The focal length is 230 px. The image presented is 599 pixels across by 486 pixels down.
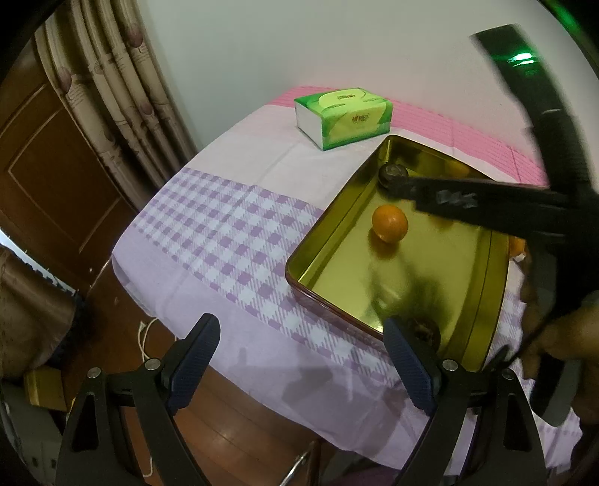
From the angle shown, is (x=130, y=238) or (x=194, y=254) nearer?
(x=194, y=254)

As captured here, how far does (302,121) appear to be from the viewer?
0.33 m

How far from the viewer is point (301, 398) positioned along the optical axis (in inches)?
6.51

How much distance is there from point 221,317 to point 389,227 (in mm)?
184

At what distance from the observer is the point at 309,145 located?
331 mm

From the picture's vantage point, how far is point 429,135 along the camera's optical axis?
1.087 feet

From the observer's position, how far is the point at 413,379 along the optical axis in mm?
70

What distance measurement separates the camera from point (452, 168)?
0.764 ft

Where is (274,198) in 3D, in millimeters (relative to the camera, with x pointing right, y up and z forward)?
(-32, 67, 276)

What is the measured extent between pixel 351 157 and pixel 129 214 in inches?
46.82

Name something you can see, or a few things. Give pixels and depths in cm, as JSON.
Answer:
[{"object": "tray", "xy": [300, 261], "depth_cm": 19.5}]

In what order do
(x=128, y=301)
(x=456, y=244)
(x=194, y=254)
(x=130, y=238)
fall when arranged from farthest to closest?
(x=128, y=301), (x=130, y=238), (x=194, y=254), (x=456, y=244)

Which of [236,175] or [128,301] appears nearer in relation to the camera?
[236,175]

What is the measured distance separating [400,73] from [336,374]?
55.5 centimetres

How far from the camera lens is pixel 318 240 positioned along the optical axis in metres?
0.21

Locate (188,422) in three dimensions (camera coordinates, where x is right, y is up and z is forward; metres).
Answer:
(-0.386, -0.581, 0.562)

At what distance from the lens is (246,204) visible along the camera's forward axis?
10.91 inches

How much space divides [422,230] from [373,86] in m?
0.41
